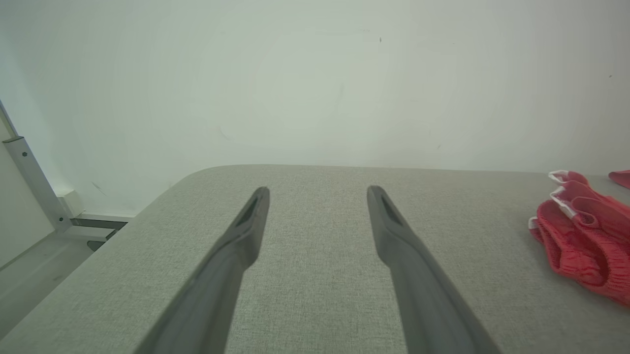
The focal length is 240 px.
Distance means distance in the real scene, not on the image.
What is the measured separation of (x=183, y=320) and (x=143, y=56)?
775mm

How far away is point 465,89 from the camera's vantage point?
572 millimetres

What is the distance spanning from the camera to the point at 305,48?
56.2cm

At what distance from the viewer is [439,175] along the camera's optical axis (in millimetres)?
461

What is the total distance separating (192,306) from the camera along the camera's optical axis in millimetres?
59

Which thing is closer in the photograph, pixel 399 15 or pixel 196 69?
pixel 399 15

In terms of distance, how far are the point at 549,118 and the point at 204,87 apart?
0.892 metres

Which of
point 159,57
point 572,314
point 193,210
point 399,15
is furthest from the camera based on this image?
point 159,57

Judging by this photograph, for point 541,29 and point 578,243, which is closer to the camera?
point 578,243

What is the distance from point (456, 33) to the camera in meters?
0.522

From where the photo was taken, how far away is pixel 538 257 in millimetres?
259

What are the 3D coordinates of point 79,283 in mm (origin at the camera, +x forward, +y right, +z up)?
(260, -266, -110)

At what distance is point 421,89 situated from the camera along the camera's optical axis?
581 millimetres

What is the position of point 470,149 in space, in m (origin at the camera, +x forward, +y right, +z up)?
(0.637, 0.421, 0.102)

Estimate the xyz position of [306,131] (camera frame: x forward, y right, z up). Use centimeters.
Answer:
(65.1, -1.9, 15.2)

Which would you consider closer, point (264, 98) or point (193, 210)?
point (193, 210)

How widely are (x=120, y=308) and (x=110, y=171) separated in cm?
73.8

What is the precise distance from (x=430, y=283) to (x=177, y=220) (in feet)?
1.201

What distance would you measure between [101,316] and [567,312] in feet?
1.441

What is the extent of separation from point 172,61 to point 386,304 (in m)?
0.717

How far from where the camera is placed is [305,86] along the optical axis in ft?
1.967

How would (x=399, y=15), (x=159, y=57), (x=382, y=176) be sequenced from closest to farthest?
1. (x=382, y=176)
2. (x=399, y=15)
3. (x=159, y=57)

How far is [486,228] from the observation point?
302 millimetres
